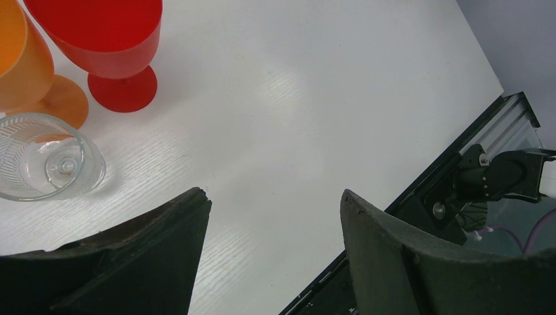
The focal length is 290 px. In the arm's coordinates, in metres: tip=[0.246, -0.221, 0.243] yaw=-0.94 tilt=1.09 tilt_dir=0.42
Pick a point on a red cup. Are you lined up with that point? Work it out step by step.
Red cup: at (103, 32)
Where the gripper would land if lowered vertically: (212, 200)
Error right in the picture ≈ -0.101 m
Error up in the picture ≈ 0.109 m
Picture right, in the arm's axes = (cos(yaw), sin(yaw)) = (cos(-0.94), sin(-0.94)) = (0.590, -0.808)
Picture up, in the arm's axes = (-sin(yaw), cos(yaw)) = (0.808, 0.590)
Move = error right × picture right + error up × picture up = -0.101 × (0.590, -0.808) + 0.109 × (0.808, 0.590) = (0.028, 0.146) m
Target = tip + move = (0.246, -0.221) + (0.028, 0.146) = (0.274, -0.075) m
Length of the move = √(0.028² + 0.146²) = 0.149 m
Lined up (within 0.02 m)? 0.149 ≥ 0.02, so no
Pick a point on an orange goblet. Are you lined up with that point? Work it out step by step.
Orange goblet: at (35, 91)
Where the gripper would land if lowered vertically: (212, 200)
Error right in the picture ≈ -0.151 m
Error up in the picture ≈ 0.076 m
Picture right, in the arm's axes = (cos(yaw), sin(yaw)) = (cos(-0.94), sin(-0.94)) = (0.590, -0.808)
Picture up, in the arm's axes = (-sin(yaw), cos(yaw)) = (0.808, 0.590)
Move = error right × picture right + error up × picture up = -0.151 × (0.590, -0.808) + 0.076 × (0.808, 0.590) = (-0.028, 0.167) m
Target = tip + move = (0.246, -0.221) + (-0.028, 0.167) = (0.218, -0.054) m
Length of the move = √((-0.028)² + 0.167²) = 0.169 m
Lined up (within 0.02 m)? 0.169 ≥ 0.02, so no
